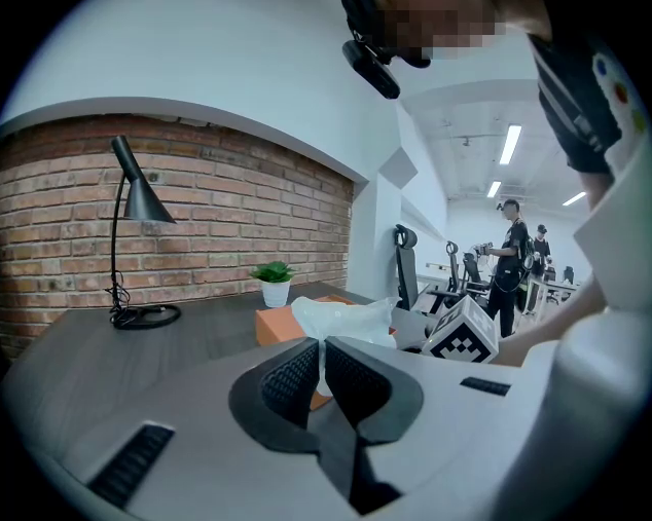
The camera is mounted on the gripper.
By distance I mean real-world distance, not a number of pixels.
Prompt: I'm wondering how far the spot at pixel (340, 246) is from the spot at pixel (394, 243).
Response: My estimate is 45 centimetres.

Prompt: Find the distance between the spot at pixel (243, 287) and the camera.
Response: 62 centimetres or so.

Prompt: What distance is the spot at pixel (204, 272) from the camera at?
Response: Roughly 51 centimetres from the viewpoint.

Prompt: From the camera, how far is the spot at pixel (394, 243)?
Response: Close to 115 centimetres.

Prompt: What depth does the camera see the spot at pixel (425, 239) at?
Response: Close to 303 centimetres.

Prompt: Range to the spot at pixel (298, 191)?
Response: The spot at pixel (298, 191) sits about 75 centimetres away.

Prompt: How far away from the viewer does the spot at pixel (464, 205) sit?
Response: The depth is 402 centimetres.

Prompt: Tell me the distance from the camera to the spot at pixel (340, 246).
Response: 104 centimetres.

